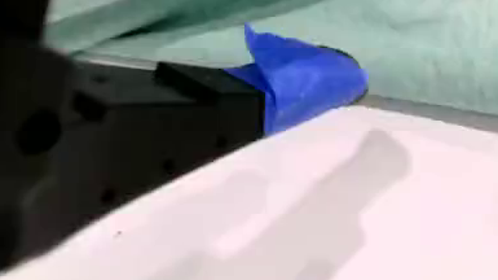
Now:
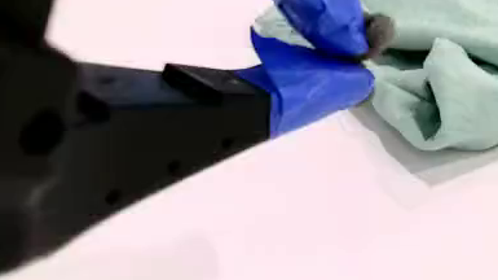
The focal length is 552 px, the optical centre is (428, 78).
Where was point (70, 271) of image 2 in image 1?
out of view
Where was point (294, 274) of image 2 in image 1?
out of view
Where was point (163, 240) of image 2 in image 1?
out of view
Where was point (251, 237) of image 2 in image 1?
out of view
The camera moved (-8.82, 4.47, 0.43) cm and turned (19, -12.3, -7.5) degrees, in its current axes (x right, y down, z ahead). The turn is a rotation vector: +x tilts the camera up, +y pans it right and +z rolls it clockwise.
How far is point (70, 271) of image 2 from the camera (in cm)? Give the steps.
In image 1: out of view, so can't triangulate
Estimated depth ~ 15.5 cm
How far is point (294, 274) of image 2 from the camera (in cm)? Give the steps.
In image 1: out of view, so can't triangulate
Estimated depth ~ 15.4 cm
